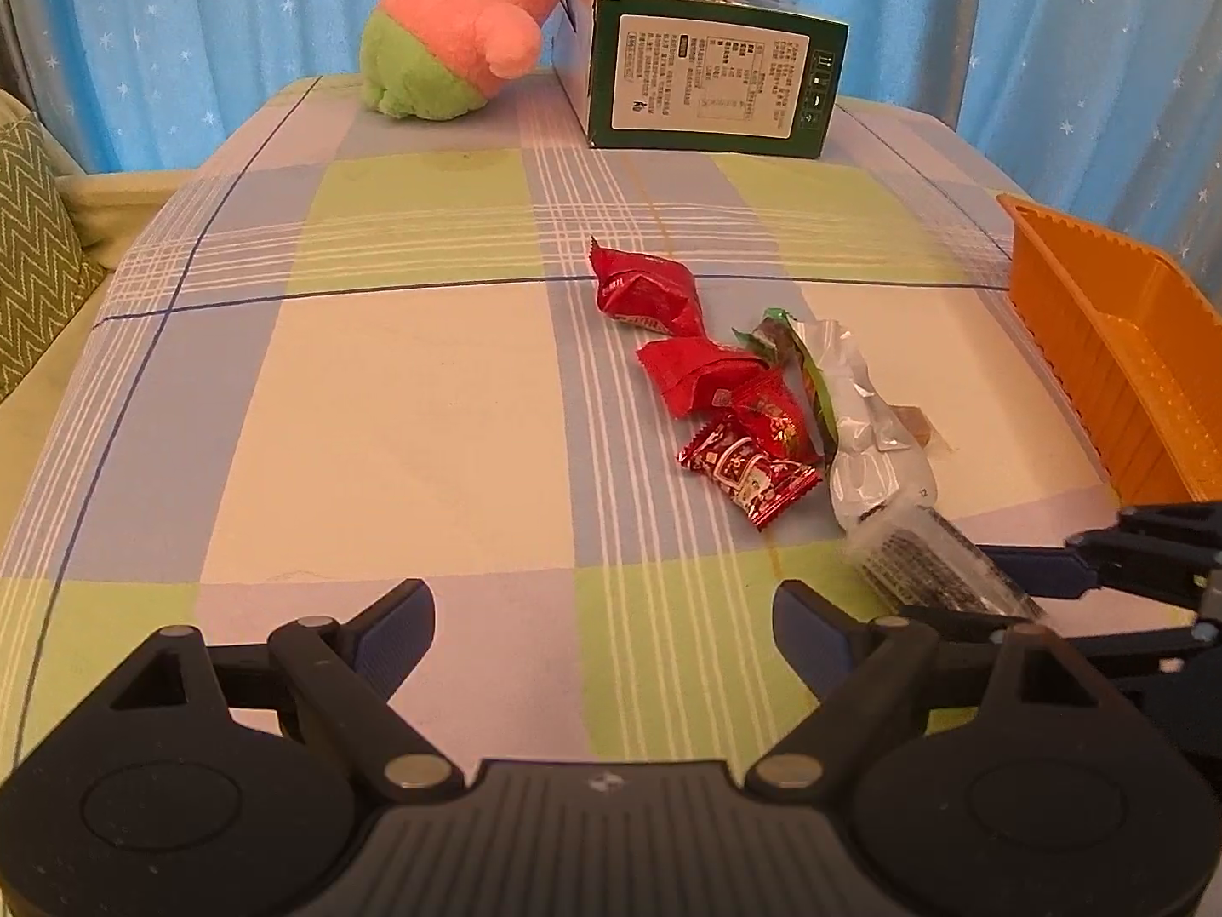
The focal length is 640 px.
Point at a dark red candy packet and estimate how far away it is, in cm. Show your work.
Pixel: (642, 289)
Endpoints: (597, 279), (700, 306)
Span in the image = sqrt((700 - 597)^2 + (306 - 279)^2) = 106 px
True span ≈ 5.2 cm
Depth = focal length * true span / span in the image = 640 * 5.2 / 106 = 31.4 cm
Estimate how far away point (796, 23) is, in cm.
39.7
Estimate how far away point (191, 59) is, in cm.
76.4
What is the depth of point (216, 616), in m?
0.195
